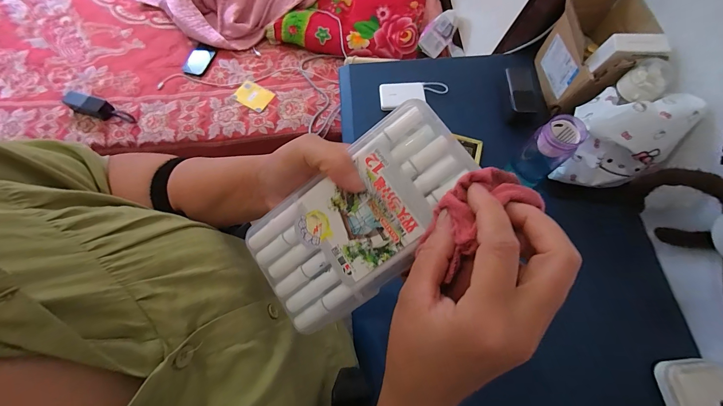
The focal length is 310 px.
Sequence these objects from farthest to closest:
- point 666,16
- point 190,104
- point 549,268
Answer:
1. point 190,104
2. point 666,16
3. point 549,268

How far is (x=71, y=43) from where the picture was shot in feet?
4.34

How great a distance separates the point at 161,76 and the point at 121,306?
1.35 meters

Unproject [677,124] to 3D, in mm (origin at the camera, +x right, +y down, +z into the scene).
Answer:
(529, -131, 514)

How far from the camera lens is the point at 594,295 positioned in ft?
2.14

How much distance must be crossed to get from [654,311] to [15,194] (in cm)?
89.0

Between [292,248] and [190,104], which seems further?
[190,104]

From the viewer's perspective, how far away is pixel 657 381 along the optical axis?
0.52 m

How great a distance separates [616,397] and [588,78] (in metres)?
0.60

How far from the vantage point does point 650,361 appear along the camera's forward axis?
0.55 meters

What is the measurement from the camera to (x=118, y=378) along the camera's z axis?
155 millimetres

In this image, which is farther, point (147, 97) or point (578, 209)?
point (147, 97)

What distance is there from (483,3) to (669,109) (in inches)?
37.77

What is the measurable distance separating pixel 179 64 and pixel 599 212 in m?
1.49

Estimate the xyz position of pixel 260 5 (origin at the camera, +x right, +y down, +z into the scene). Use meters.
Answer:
(-0.411, -0.805, 1.249)

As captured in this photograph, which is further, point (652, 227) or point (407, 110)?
point (652, 227)

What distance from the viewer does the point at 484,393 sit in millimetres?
658

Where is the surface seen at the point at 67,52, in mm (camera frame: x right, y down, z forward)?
(-1252, -642, 1304)

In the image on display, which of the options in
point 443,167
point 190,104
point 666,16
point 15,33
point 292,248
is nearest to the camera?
point 443,167

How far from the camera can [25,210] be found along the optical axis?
0.564 feet

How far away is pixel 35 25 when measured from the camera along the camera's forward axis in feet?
4.48

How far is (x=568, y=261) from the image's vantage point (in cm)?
14.3

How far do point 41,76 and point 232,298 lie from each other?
1685mm
